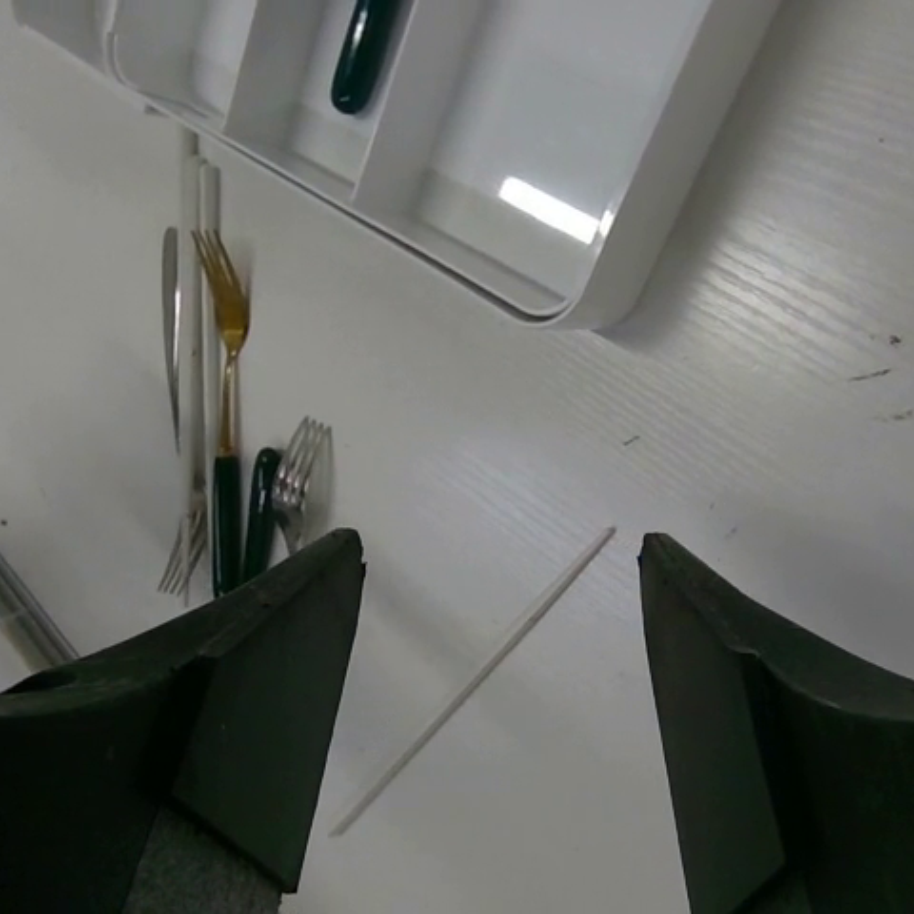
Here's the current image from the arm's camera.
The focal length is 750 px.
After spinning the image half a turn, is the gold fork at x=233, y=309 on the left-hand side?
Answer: No.
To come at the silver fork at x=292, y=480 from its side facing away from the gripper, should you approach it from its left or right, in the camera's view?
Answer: Left.
